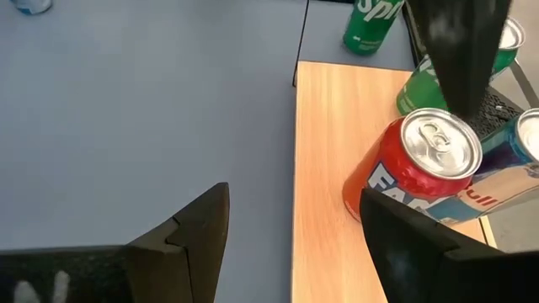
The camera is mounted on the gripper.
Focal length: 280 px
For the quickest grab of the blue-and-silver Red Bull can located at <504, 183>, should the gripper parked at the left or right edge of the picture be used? right
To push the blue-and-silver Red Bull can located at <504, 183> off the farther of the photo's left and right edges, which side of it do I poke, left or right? right
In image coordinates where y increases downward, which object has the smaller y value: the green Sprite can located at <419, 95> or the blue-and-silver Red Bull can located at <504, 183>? the green Sprite can
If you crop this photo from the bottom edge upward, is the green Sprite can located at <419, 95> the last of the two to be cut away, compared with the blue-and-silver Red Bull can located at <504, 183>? yes
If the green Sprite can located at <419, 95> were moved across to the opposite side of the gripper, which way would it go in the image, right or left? left
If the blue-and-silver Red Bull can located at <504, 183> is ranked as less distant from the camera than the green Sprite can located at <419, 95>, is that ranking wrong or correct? correct
